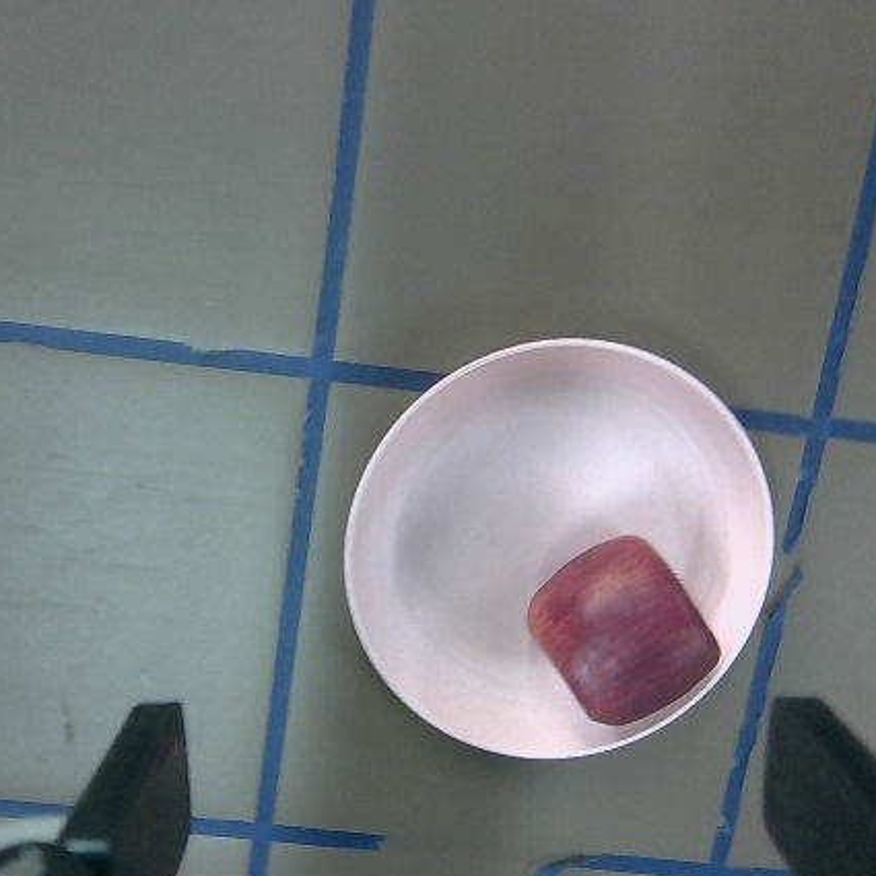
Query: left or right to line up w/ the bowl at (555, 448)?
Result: right
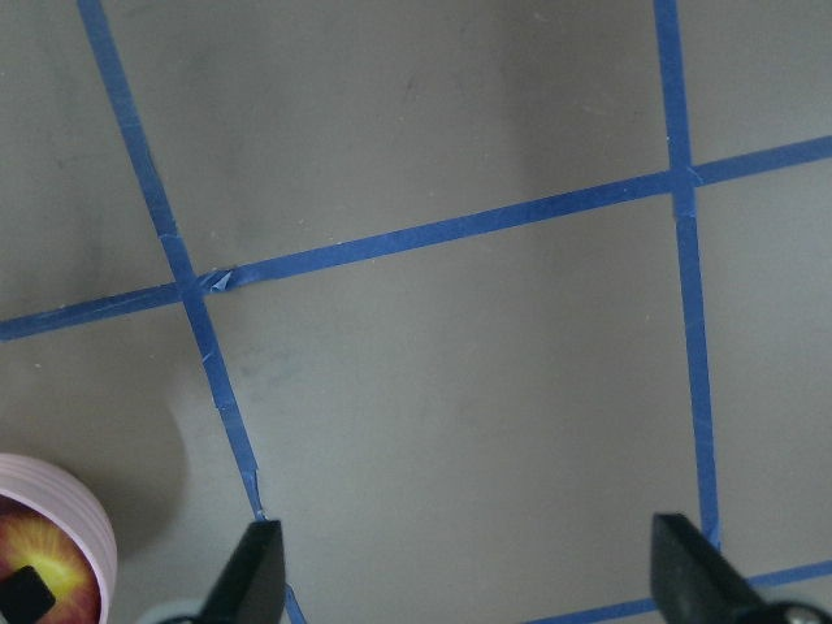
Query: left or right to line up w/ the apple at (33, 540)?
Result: left
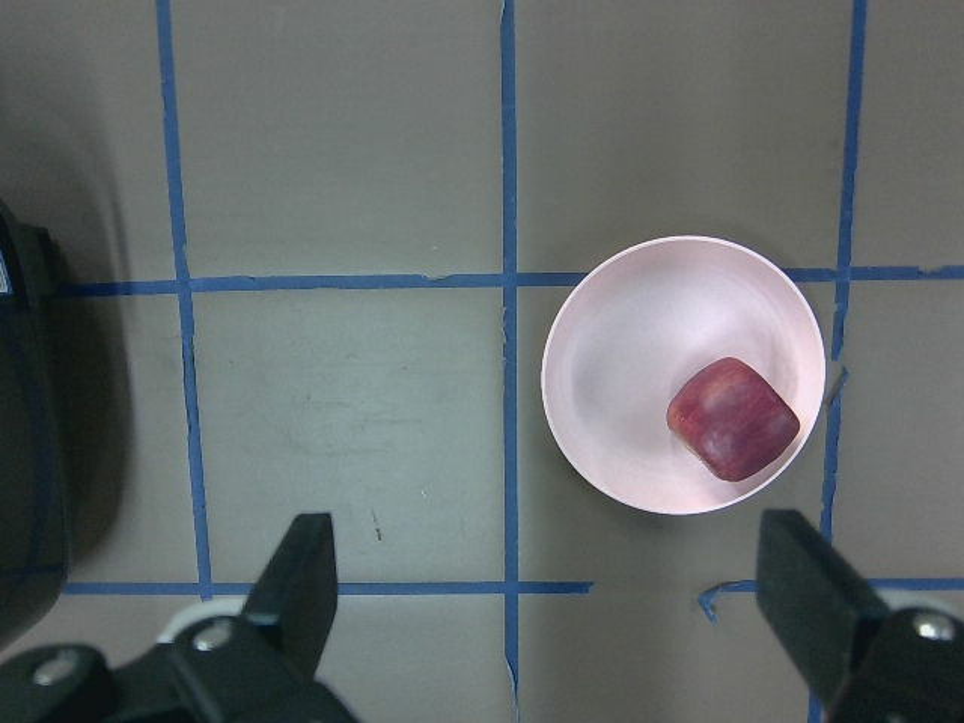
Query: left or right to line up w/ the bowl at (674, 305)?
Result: right
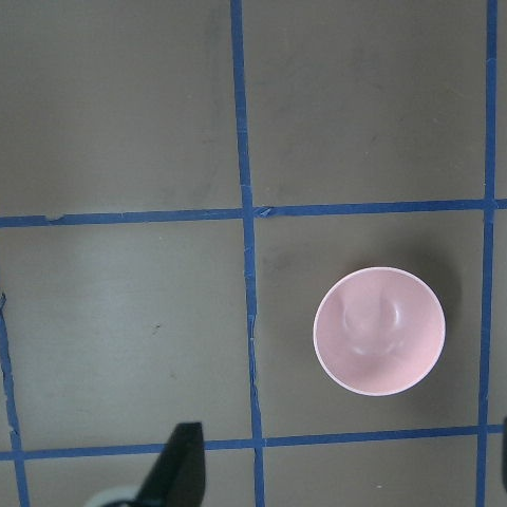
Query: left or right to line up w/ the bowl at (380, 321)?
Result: right
